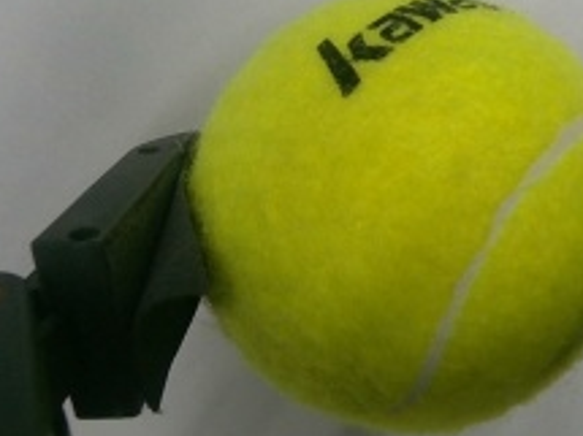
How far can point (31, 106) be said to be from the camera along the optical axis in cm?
13.0

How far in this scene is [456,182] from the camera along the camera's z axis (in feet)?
0.191

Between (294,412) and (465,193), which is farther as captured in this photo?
(294,412)

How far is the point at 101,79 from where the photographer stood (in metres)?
0.129

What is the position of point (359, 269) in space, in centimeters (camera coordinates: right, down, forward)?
(0.7, 0.5, 6.1)

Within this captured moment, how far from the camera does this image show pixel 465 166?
5.8 centimetres

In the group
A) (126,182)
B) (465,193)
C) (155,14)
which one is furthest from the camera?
(155,14)

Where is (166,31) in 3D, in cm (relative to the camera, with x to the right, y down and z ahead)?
(-2.5, -3.9, 12.7)

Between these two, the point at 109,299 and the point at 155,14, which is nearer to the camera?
the point at 109,299

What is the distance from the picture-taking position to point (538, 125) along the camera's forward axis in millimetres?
60

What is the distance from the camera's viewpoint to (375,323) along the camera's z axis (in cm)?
6.3

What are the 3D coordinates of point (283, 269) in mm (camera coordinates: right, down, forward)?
(-1, 6, 65)

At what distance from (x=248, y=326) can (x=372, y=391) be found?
0.017m

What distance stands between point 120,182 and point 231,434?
0.251 ft

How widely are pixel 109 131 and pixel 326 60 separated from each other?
7.6cm

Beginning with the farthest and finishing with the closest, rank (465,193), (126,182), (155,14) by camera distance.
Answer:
1. (155,14)
2. (126,182)
3. (465,193)

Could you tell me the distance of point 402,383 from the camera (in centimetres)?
6.7

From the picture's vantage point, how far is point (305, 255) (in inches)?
2.50

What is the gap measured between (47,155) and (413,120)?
0.095m

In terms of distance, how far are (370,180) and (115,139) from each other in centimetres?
8.4

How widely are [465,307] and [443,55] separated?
0.091 ft

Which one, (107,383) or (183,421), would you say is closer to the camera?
(107,383)

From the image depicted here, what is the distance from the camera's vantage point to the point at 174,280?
7.6 centimetres
